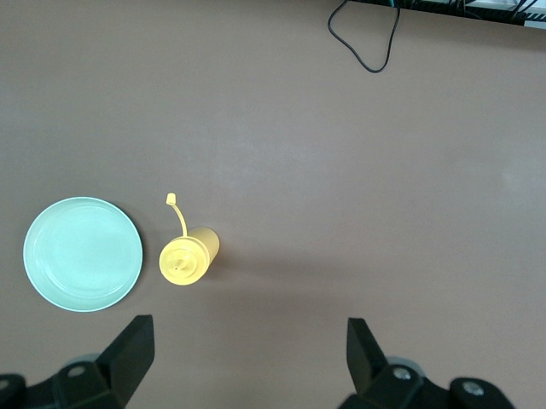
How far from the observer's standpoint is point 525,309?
2.056ft

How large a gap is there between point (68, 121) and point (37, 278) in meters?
0.278

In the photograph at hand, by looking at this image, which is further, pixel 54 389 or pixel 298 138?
pixel 298 138

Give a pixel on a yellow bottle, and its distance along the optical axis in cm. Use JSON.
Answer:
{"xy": [190, 257], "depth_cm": 42.4}

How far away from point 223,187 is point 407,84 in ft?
1.268

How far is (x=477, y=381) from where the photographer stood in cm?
9.8

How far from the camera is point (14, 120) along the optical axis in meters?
0.572

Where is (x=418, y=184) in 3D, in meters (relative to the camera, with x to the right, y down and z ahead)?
(0.266, -0.040, 0.611)

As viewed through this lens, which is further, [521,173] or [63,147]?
[521,173]

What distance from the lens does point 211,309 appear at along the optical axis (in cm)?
59.8

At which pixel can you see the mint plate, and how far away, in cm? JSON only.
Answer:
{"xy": [83, 255], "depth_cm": 57.8}

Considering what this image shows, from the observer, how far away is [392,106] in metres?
0.604

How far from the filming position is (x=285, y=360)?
607 millimetres

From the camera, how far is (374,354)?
116mm

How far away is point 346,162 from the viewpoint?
0.603 metres

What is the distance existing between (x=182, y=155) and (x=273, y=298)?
307 mm

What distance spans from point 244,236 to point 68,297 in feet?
1.063

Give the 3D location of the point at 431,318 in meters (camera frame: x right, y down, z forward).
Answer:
(0.294, 0.212, 0.618)

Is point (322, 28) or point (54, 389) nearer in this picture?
point (54, 389)
